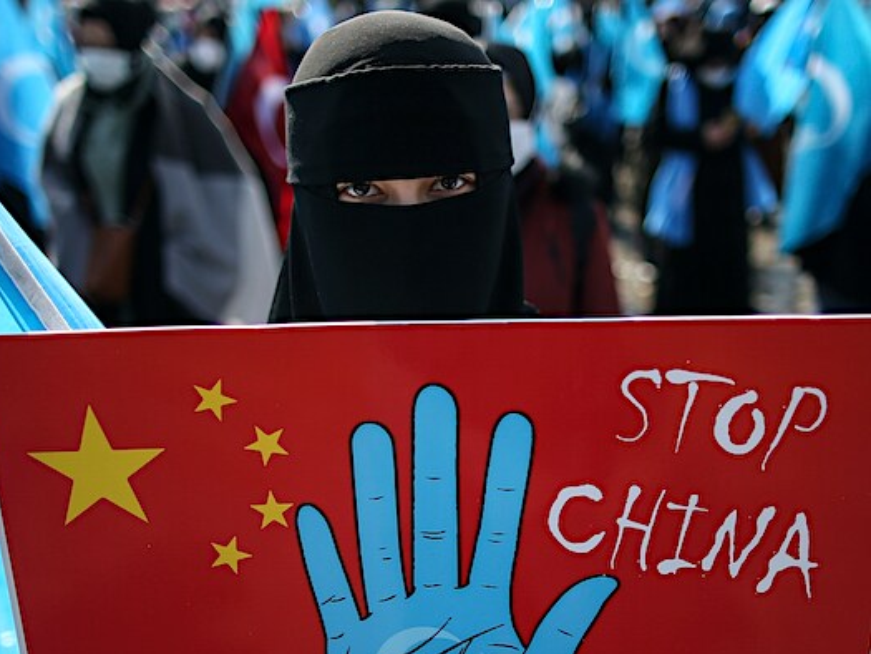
the red flag in background located at x=266, y=115 z distance from camera (feet) = 15.1
distance camera to the person wearing face mask located at x=400, y=178 (feet) = 4.8
the person wearing face mask located at x=400, y=178–the red flag in background located at x=266, y=115 distance (feet) = 10.5
point x=868, y=213 to point x=704, y=458 straight line (feet) = 7.1
true distance point x=807, y=356 to point x=515, y=580 (feet) = 0.8
farther from camera (point x=868, y=213 vs point x=807, y=356) = point x=868, y=213
point x=515, y=580 depth (feet) = 3.8
point x=704, y=458 distance from viewpoint (feet) = 3.7
